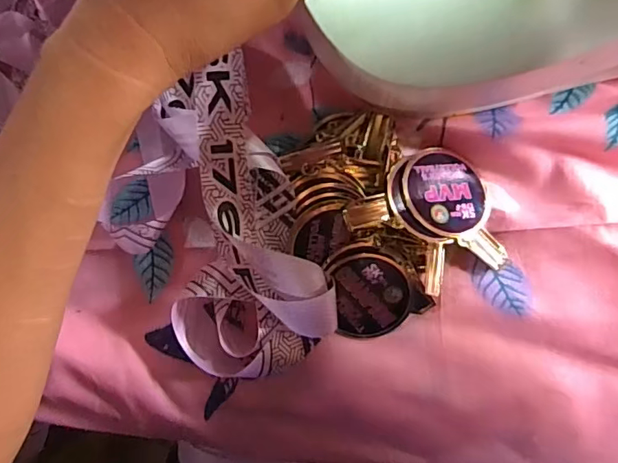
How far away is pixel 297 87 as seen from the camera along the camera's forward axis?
30.0cm

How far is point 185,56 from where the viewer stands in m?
0.19

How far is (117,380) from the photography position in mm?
281

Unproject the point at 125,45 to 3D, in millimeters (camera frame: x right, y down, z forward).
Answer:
(-66, -67, 180)

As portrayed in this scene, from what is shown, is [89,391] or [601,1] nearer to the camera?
[601,1]

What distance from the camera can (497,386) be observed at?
28.5 cm

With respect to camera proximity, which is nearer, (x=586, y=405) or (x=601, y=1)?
(x=601, y=1)

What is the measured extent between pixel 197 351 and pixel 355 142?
0.14 meters

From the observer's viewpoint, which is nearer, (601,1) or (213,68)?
(601,1)

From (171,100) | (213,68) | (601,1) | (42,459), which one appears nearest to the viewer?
(601,1)

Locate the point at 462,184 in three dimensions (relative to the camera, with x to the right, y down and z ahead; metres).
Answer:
(0.084, -0.026, 0.295)

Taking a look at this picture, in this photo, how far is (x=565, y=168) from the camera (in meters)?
0.30

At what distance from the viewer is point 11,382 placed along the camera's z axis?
202 millimetres

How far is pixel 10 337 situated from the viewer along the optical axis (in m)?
0.19

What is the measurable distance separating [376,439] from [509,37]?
0.21 m

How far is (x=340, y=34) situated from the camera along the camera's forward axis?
0.22m

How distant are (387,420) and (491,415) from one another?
0.179ft

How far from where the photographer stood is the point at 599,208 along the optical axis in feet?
0.94

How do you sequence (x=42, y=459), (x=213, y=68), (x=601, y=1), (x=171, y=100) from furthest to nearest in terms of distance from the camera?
(x=42, y=459)
(x=171, y=100)
(x=213, y=68)
(x=601, y=1)

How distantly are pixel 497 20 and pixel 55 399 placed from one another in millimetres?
303

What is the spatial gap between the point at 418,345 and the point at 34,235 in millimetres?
204

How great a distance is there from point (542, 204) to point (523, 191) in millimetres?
12

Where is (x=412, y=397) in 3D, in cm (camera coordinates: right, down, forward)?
(5.6, 9.2, 28.6)
